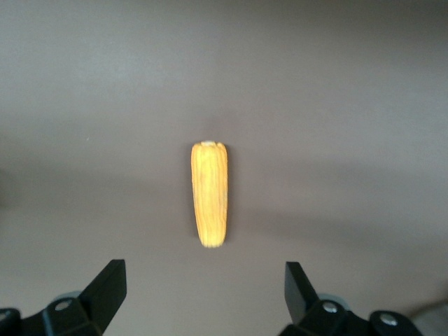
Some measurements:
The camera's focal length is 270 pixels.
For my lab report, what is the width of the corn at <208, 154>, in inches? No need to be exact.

My estimate is 2 inches.

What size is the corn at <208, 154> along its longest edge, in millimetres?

Probably 156 millimetres.

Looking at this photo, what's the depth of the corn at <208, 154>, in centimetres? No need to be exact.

Estimated at 36 centimetres.

